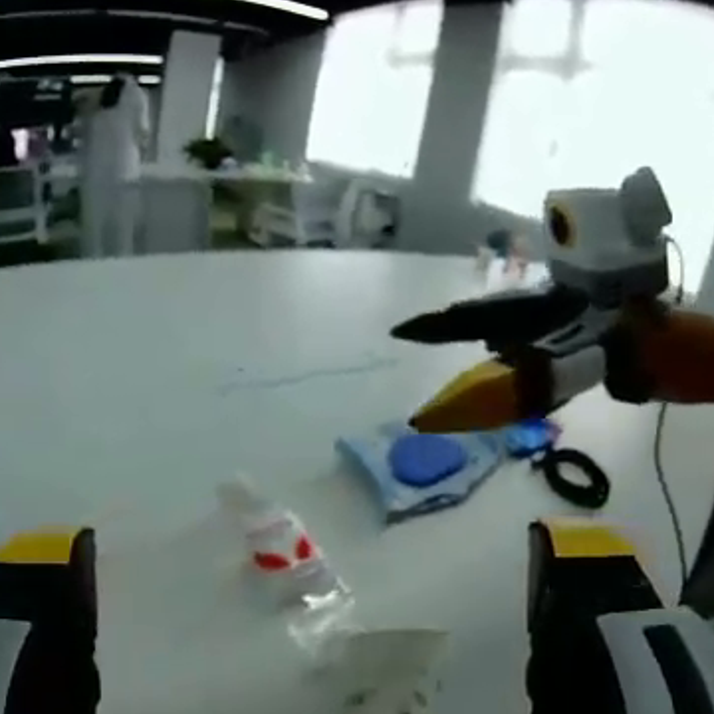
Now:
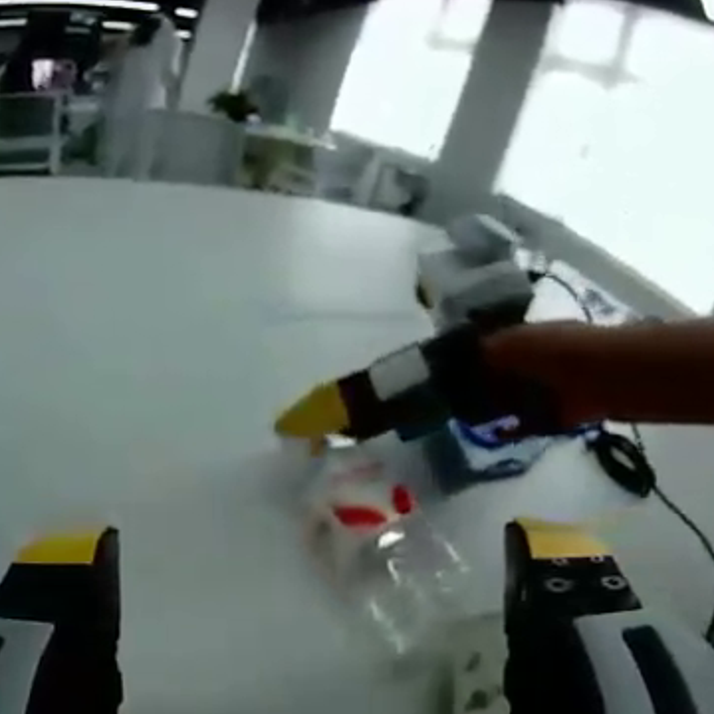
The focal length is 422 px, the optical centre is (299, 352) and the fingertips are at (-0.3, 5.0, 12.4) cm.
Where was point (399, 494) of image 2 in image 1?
[301, 542]
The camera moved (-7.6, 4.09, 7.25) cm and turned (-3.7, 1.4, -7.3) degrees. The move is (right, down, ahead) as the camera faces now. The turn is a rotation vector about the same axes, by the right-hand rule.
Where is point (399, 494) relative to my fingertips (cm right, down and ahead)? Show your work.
In image 1: (301, 542)
Lens distortion: small
Without the rotation = (301, 542) rotated by (3.7, -1.4, 7.3) degrees = (269, 508)
Shift in x = 269 − 399 = -130 px
Pixels from centre = 269 − 299 = -30 px
Depth = (focal length × move right − pixels from centre × move ahead) ÷ shift = (422 × (-7.6) − (-30) × 7.25) ÷ (-130) = (-3207.2 − (-217.5)) ÷ (-130) = -2989.7 ÷ (-130) = 23.0 cm
Right of the camera ≈ 5.8 cm
Down from the camera ≈ 8.2 cm
Offset = (right, down, depth) − fingertips = (5.8, 8.2, 23.0) − (-0.3, 5.0, 12.4) = (6.1, 3.2, 10.6) cm
If I closed now, would that point be between the fingertips? no
